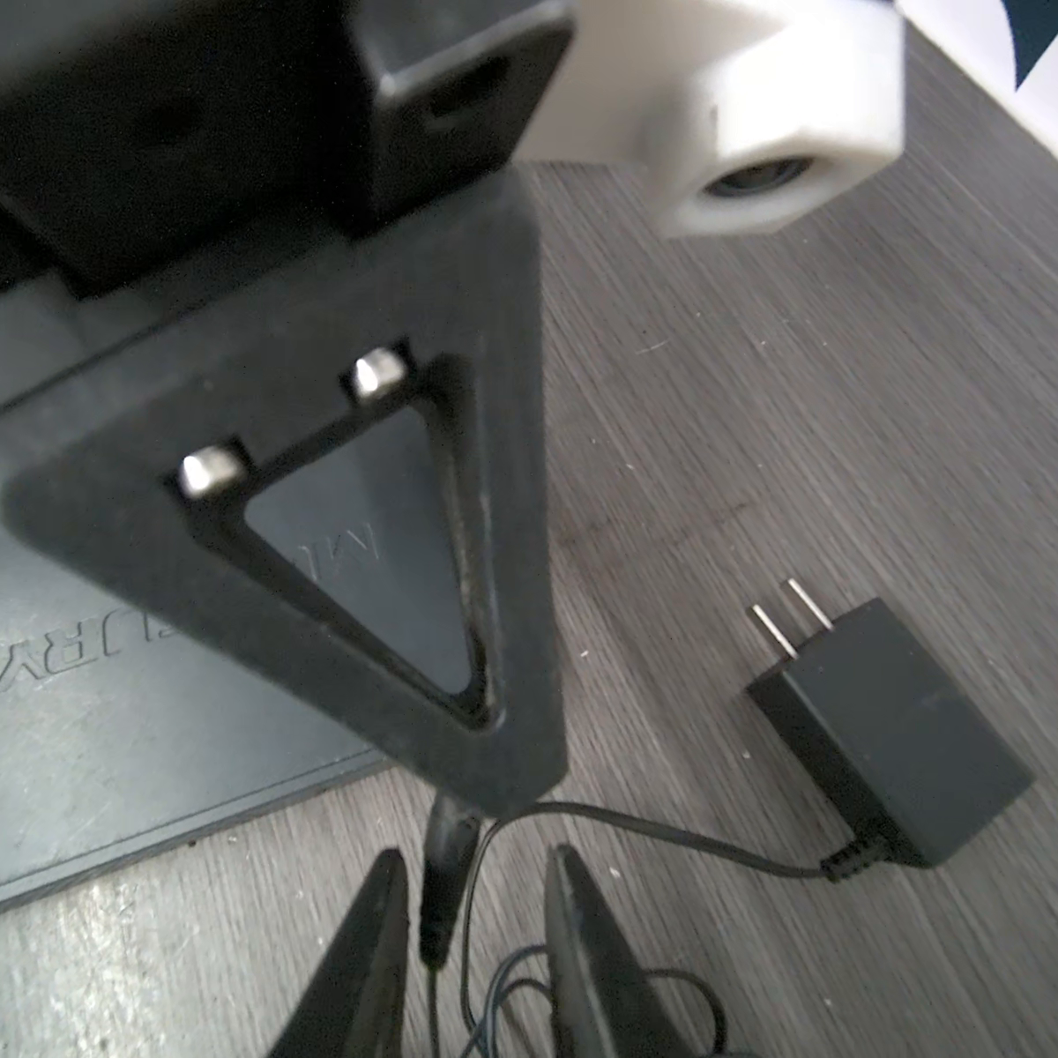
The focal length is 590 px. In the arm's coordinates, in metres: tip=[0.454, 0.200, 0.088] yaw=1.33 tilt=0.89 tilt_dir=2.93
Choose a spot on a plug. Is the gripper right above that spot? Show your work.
Plug: pixel (912, 765)
Spot straight below the gripper: (472, 871)
Error right in the image ~ 0.101 m
Error up in the image ~ 0.017 m
Image right, in the arm's axes = (cos(yaw), sin(yaw)) = (cos(1.33), sin(1.33)) = (0.238, 0.971)
Image up, in the arm's axes = (-sin(yaw), cos(yaw)) = (-0.971, 0.238)
Move = error right * image right + error up * image up = 0.101 * (0.238, 0.971) + 0.017 * (-0.971, 0.238) = (0.008, 0.102) m
Target = tip + move = (0.454, 0.200) + (0.008, 0.102) = (0.462, 0.302) m
Length of the move = sqrt(0.008**2 + 0.102**2) = 0.102 m
Lined up (within 0.02 m)? 0.102 >= 0.02, so no
